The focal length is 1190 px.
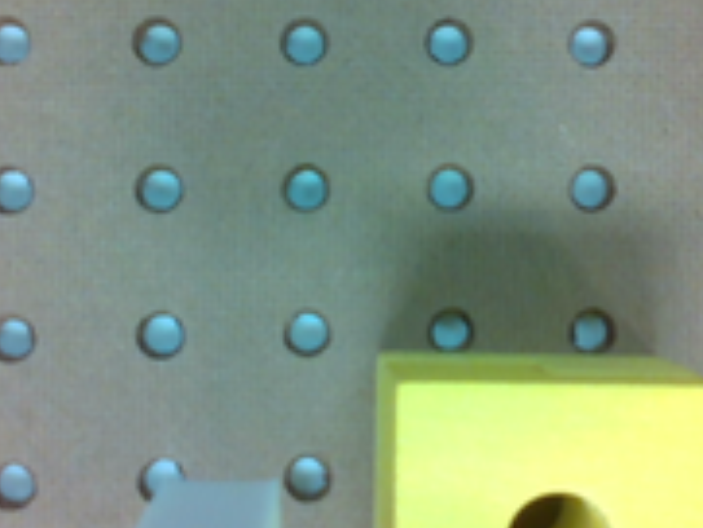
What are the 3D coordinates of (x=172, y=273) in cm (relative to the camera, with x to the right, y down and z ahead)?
(-3.0, 0.2, 19.9)

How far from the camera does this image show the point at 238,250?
7.86 inches

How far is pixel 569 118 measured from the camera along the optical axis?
203mm

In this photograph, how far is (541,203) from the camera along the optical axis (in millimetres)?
203

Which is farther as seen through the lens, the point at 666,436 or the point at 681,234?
the point at 681,234

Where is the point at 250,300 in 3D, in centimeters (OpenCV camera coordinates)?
(-1.7, 0.6, 20.0)

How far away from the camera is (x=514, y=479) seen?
0.572ft

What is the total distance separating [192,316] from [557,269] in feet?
0.205

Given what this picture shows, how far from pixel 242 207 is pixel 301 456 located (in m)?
0.043

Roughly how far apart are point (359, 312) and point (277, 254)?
0.056 feet

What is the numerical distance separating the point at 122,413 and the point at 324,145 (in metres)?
0.056

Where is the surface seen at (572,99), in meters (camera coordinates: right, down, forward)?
(0.038, -0.028, 0.202)

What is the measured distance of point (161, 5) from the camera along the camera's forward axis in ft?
0.646

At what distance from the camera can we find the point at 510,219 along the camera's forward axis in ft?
0.665

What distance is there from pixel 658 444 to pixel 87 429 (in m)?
0.092

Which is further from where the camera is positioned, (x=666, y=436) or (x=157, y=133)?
(x=157, y=133)

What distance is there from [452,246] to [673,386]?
0.148ft

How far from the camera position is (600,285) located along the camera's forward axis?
20.4 cm

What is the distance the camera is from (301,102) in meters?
0.199

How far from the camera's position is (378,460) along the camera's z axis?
0.652 ft
